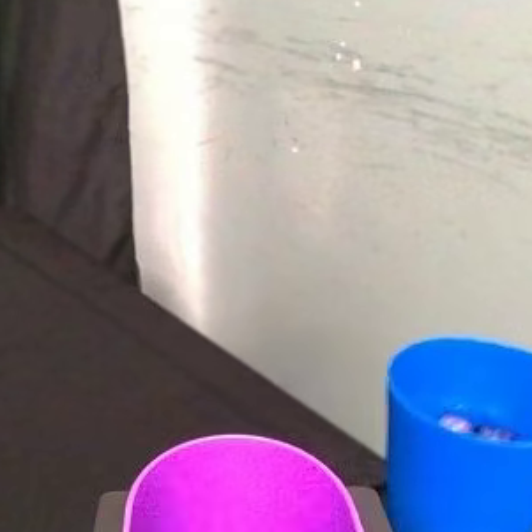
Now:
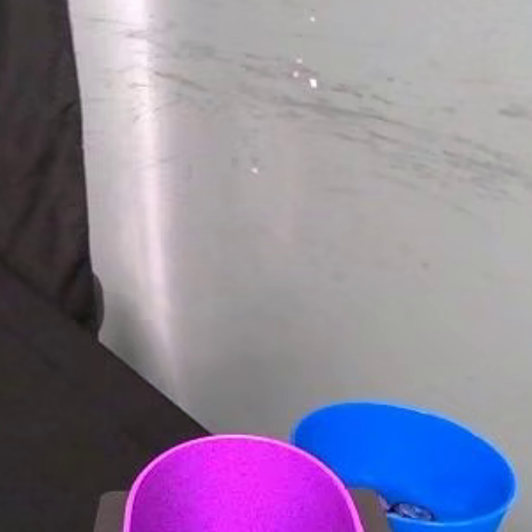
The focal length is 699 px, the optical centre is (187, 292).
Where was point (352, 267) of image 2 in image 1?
[392, 240]
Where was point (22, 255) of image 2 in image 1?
[69, 232]
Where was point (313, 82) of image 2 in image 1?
[357, 64]
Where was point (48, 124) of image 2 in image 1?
[96, 106]
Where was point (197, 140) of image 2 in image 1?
[236, 122]
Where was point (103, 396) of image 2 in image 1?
[169, 353]
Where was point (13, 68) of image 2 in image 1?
[63, 52]
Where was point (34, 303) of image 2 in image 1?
[93, 272]
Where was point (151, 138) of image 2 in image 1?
[189, 122]
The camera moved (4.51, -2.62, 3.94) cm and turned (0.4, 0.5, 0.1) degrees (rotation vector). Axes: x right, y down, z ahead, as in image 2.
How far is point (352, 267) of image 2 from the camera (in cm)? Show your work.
In image 1: (392, 240)
Lens distortion: small
With the camera's turn undone = (392, 240) rotated by (-0.4, -0.5, -0.1) degrees = (385, 245)
Shift in x = 385 - 352 = 33 px
Pixels from centre = 385 - 187 = 198 px
Depth = (focal length * move right - pixels from centre * move ahead) / shift = (699 * 4.51 - 198 * 3.94) / 33 = (3152.49 - 780.12) / 33 = 2372.37 / 33 = 71.9 cm
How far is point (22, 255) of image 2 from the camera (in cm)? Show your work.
In image 1: (69, 232)
Lens distortion: small
With the camera's turn undone = (69, 232) rotated by (-0.4, -0.5, -0.1) degrees = (63, 237)
Shift in x = 63 - 22 = 41 px
Pixels from centre = 63 - 187 = -124 px
Depth = (focal length * move right - pixels from centre * move ahead) / shift = (699 * 4.51 - (-124) * 3.94) / 41 = (3152.49 - (-488.56)) / 41 = 3641.05 / 41 = 88.8 cm
